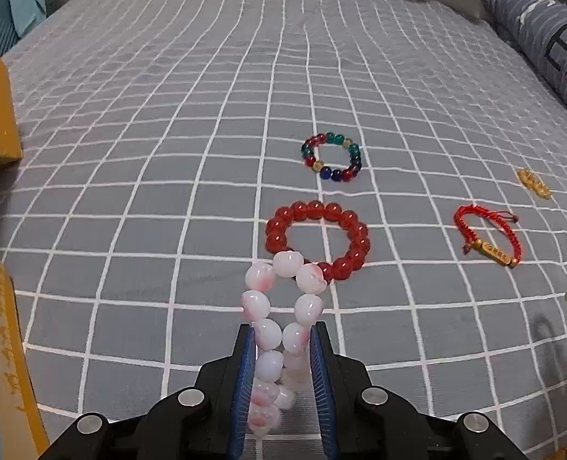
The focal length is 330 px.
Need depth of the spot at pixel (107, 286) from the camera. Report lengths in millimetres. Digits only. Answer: 190
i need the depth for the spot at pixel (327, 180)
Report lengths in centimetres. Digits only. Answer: 28.2
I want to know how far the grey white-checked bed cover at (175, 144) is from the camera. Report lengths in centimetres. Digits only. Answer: 29.7
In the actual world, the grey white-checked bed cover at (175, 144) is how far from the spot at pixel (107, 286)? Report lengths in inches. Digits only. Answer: 6.2
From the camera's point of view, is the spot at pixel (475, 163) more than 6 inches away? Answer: Yes.
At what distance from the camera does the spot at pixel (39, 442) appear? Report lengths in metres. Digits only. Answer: 0.113
